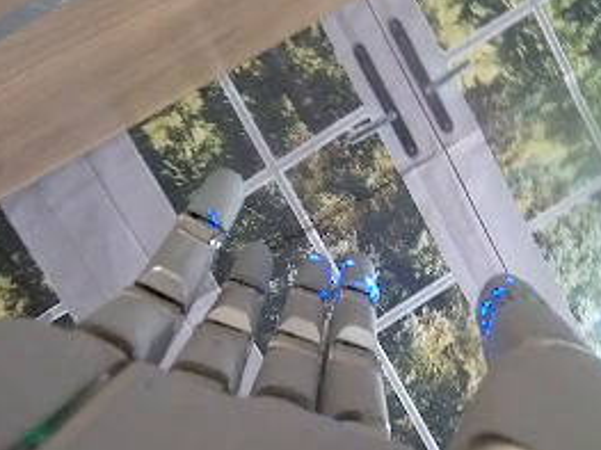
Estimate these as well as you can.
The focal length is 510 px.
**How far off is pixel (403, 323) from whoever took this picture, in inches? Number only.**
22

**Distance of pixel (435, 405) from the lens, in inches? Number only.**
22

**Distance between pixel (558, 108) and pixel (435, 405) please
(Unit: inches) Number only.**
13

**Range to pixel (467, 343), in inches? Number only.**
22

